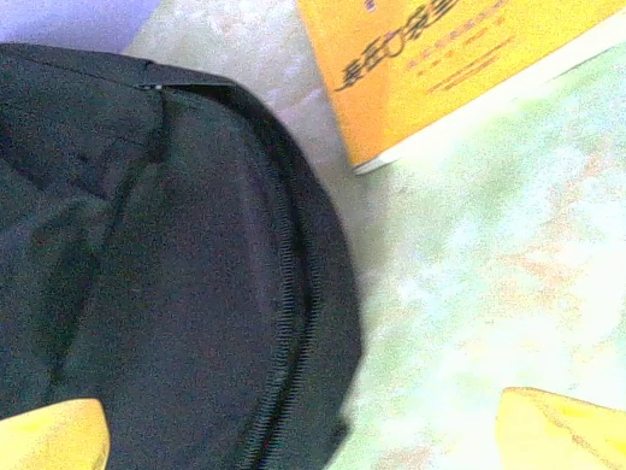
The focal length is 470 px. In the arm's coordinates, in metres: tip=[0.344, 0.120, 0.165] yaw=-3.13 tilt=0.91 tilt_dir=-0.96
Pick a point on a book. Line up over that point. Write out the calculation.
Book: at (430, 34)
Where the gripper would land: (498, 384)
Offset right in the picture ≈ -0.006 m
Offset up in the picture ≈ 0.178 m
Picture right, in the arm's axes = (cos(yaw), sin(yaw)) = (cos(-3.13), sin(-3.13)) = (-1.000, -0.012)
Picture up, in the arm's axes = (-sin(yaw), cos(yaw)) = (0.012, -1.000)
Move = offset right · picture right + offset up · picture up = -0.006 · (-1.000, -0.012) + 0.178 · (0.012, -1.000) = (0.008, -0.178) m
Goal = tip + move = (0.344, 0.120) + (0.008, -0.178) = (0.352, -0.058) m
Distance to move = √(0.008² + (-0.178)²) = 0.178 m
Lined up before moving (within 0.02 m)? 0.178 ≥ 0.02, so no
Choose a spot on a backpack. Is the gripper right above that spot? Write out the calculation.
Backpack: at (131, 245)
Where the gripper would land: (498, 384)
Offset right in the picture ≈ -0.206 m
Offset up in the picture ≈ 0.089 m
Picture right, in the arm's axes = (cos(yaw), sin(yaw)) = (cos(-3.13), sin(-3.13)) = (-1.000, -0.012)
Picture up, in the arm's axes = (-sin(yaw), cos(yaw)) = (0.012, -1.000)
Move = offset right · picture right + offset up · picture up = -0.206 · (-1.000, -0.012) + 0.089 · (0.012, -1.000) = (0.207, -0.087) m
Goal = tip + move = (0.344, 0.120) + (0.207, -0.087) = (0.551, 0.033) m
Distance to move = √(0.207² + (-0.087)²) = 0.225 m
Lined up (within 0.02 m)? 0.225 ≥ 0.02, so no
